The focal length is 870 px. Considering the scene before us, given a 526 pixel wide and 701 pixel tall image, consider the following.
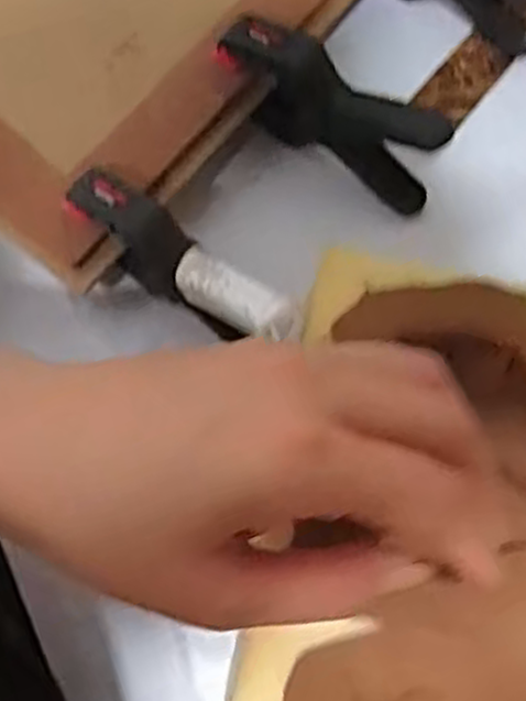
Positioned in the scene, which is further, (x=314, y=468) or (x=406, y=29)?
(x=406, y=29)

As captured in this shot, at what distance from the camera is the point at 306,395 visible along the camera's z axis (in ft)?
0.70

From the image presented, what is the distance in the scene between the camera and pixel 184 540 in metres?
0.21

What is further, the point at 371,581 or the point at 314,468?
the point at 371,581

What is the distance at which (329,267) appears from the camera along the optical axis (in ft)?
1.06

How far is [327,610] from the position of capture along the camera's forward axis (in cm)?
23.6

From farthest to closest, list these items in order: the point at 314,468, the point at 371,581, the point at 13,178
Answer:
the point at 13,178, the point at 371,581, the point at 314,468

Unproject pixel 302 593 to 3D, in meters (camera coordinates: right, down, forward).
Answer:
(0.010, 0.064, 0.232)

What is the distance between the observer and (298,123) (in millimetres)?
384

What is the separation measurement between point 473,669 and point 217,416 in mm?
145

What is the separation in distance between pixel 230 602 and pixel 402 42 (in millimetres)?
322

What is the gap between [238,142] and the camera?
1.318ft

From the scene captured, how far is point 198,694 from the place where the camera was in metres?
0.34

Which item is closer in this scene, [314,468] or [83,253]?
[314,468]

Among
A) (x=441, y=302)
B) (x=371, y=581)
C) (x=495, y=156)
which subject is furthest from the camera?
(x=495, y=156)

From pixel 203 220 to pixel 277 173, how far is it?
0.135ft

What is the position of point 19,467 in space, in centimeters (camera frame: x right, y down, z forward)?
(-6.1, 2.9, 21.6)

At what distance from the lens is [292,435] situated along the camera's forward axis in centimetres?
20.8

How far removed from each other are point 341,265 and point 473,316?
52 millimetres

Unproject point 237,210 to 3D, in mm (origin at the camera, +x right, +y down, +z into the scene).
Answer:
(-12, -65, 405)

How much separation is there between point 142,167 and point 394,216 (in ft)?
0.39

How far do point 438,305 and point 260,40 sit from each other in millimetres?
134

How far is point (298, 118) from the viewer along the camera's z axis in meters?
0.38
